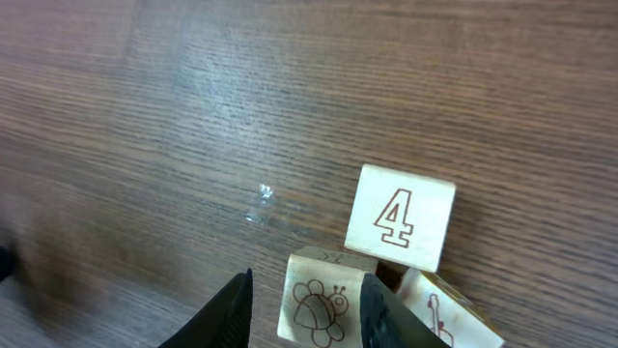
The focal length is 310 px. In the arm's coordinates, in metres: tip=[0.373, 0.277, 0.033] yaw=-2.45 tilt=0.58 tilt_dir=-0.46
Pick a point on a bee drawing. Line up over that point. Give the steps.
Bee drawing: at (319, 308)
Going straight down, the gripper lands at: (315, 278)
Gap right in the image ≈ 0.002 m
Gap up in the image ≈ -0.010 m
Image right, in the arm's axes = (cos(yaw), sin(yaw)) = (cos(-2.45), sin(-2.45)) = (-0.770, -0.638)
Image up, in the arm's axes = (-sin(yaw), cos(yaw)) = (0.638, -0.770)
Move = gap right × image right + gap up × image up = 0.002 × (-0.770, -0.638) + (-0.010) × (0.638, -0.770) = (-0.008, 0.006) m
New position = tip + move = (0.373, 0.277) + (-0.008, 0.006) = (0.365, 0.283) m
Length of the move = √((-0.008)² + 0.006²) = 0.010 m
Lined up before the move (within 0.02 m)? 0.010 < 0.02, so yes
